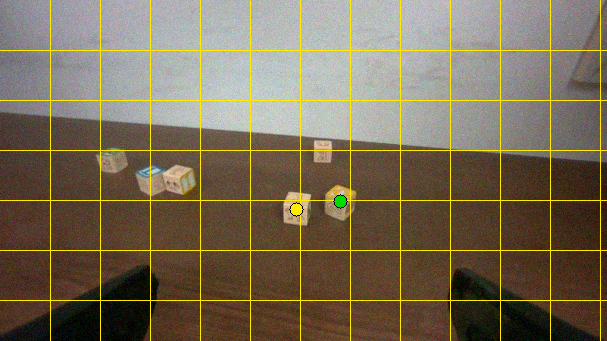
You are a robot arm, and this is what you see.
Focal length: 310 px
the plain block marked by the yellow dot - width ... 33 mm
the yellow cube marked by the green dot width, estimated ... 41 mm
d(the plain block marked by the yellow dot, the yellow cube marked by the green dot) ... 58 mm
